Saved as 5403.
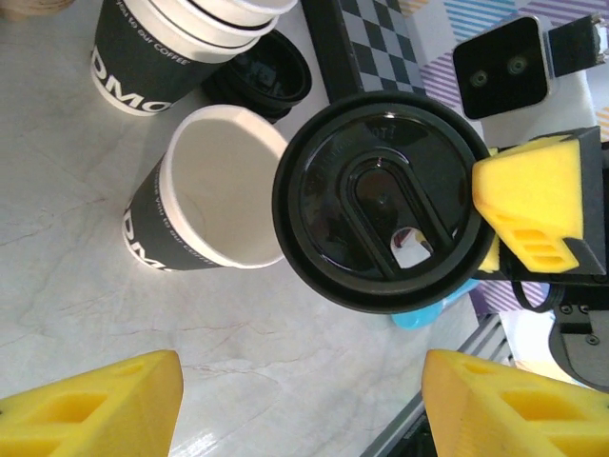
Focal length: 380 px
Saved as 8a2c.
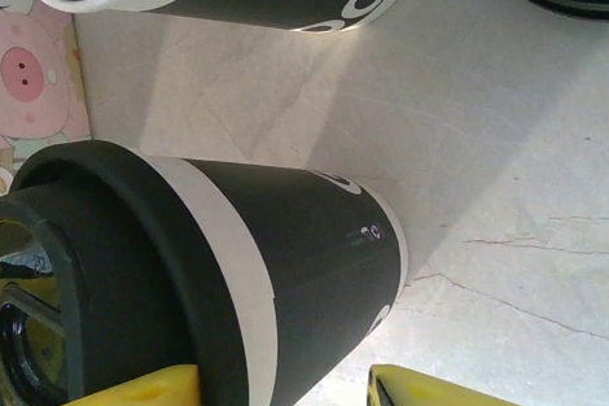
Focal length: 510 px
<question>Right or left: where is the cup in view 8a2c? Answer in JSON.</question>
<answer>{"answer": "left"}</answer>
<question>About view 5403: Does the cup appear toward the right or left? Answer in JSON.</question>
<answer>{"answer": "left"}</answer>
